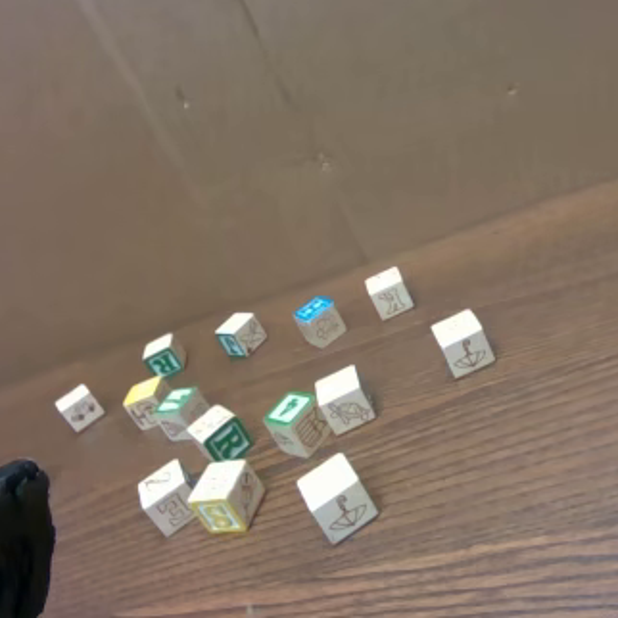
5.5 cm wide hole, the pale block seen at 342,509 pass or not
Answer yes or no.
yes
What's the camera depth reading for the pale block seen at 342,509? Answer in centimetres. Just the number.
33.3
